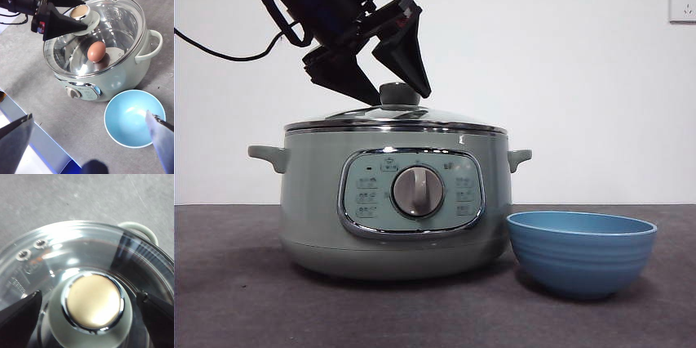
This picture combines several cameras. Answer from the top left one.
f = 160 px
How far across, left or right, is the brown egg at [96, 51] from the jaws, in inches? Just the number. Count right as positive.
+0.5

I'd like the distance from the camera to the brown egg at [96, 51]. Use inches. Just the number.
15.9

